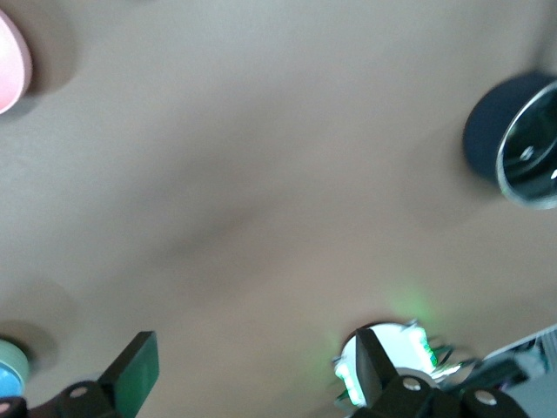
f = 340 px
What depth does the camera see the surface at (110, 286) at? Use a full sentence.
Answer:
From where the picture was taken, the surface at (110, 286) is about 55.1cm away.
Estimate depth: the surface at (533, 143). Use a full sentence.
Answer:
The camera is separated from the surface at (533, 143) by 41.4cm.
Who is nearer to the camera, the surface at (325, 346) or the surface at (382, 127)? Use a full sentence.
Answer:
Looking at the surface at (325, 346) and the surface at (382, 127), what sits nearer the lens is the surface at (382, 127).
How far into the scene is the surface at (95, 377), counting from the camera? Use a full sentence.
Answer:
The distance between the lens and the surface at (95, 377) is 63.5cm.
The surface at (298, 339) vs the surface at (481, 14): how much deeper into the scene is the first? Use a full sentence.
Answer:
The additional distance from the camera to the surface at (298, 339), beyond the surface at (481, 14), is 22.6cm.
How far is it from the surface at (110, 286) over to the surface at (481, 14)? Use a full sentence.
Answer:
distance from the surface at (110, 286) to the surface at (481, 14) is roughly 66.0cm
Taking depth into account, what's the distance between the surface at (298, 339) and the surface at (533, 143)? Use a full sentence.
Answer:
The distance from the surface at (298, 339) to the surface at (533, 143) is 48.5cm.
